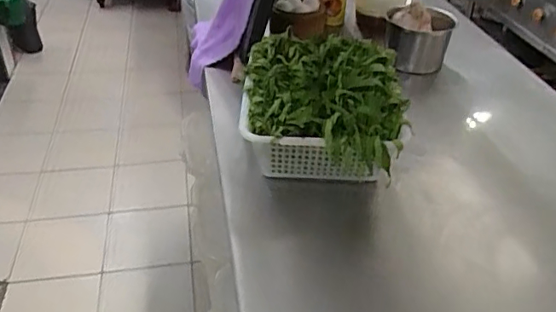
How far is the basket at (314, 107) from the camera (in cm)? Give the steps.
Edges: (240, 108), (407, 107)
Real size ≈ 29.2 cm
Apparent size = √((407 − 240)² + (108 − 107)²) = 167 px
Focal length ≈ 520 px
Distance = focal length × real size / apparent size = 520 × 29.2 / 167 = 90.9 cm
